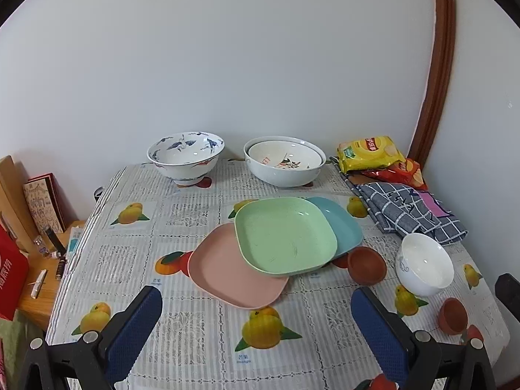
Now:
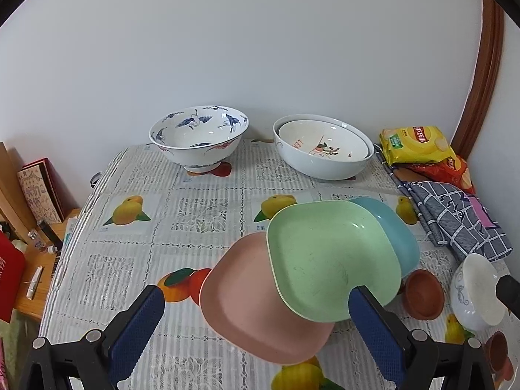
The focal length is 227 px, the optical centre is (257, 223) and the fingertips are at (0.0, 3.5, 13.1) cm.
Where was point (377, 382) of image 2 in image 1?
[330, 333]
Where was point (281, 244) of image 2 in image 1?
[245, 229]
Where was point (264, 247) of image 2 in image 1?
[234, 232]
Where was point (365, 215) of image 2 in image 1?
[309, 206]
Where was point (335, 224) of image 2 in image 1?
[286, 213]
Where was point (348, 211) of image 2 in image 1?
[296, 204]
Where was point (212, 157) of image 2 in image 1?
[197, 172]
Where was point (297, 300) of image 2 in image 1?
[259, 266]
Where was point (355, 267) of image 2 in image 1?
[302, 242]
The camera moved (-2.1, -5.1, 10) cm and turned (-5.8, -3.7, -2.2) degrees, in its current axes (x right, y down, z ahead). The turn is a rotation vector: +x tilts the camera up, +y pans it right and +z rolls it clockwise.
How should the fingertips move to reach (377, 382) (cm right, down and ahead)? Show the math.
Match in image 1: (330, 333)
Lens distortion: too large to triangulate
Depth ≈ 18.0 cm
Right of the camera ≈ 13.4 cm
Down from the camera ≈ 17.6 cm
From the fingertips = (right, down, depth) - fingertips = (13.4, 17.6, 18.0) - (0.0, 3.5, 13.1) = (13.4, 14.1, 4.9) cm
Would the fingertips close on that exact spot? no
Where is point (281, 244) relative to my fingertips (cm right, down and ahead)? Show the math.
Match in image 1: (245, 229)
Lens distortion: small
Corrected for the turn = (245, 229) rotated by (5.8, 3.7, 2.2) degrees = (260, 206)
Shift in y = 206 - 244 = -38 px
Pixels from centre = 206 - 223 = -17 px
Depth = (focal length × move down - pixels from centre × move ahead) / shift = (227 × (-5.1) - (-17) × 10) / (-38) = (-1157.7 - (-170)) / (-38) = -987.7 / (-38) = 26.0 cm
Right of the camera = (x - centre x) × depth / focal length = (281 - 257) × 26.0 / 227 = 2.7 cm
Down from the camera = (y - centre y) × depth / focal length = (244 - 223) × 26.0 / 227 = 2.4 cm
From the fingertips = (right, down, depth) - fingertips = (2.7, 2.4, 26.0) - (0.0, 3.5, 13.1) = (2.7, -1.1, 12.9) cm
Would the fingertips close on that exact spot? no
